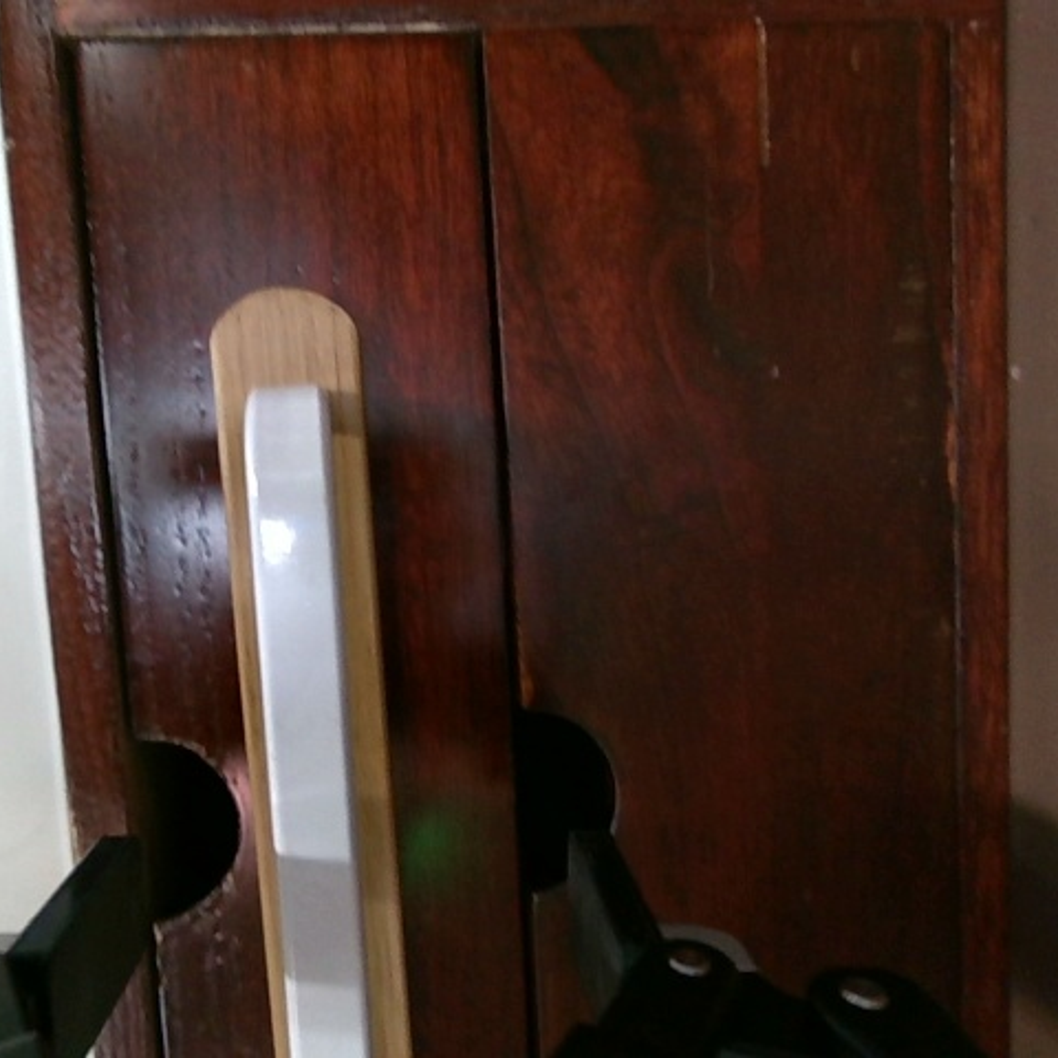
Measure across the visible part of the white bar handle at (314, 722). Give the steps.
Real size ~ 1.4 cm
Edges: (266, 725), (350, 720)
Apparent size = sqrt((350 - 266)**2 + (725 - 720)**2) = 84 px
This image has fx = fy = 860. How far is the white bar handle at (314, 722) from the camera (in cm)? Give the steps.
Depth = focal length * real size / apparent size = 860 * 1.4 / 84 = 14.3 cm
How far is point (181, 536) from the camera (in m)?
0.172
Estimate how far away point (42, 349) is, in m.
0.165
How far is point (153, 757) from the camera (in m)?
0.176
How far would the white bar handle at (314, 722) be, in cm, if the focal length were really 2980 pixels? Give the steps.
Depth = focal length * real size / apparent size = 2980 * 1.4 / 84 = 49.7 cm
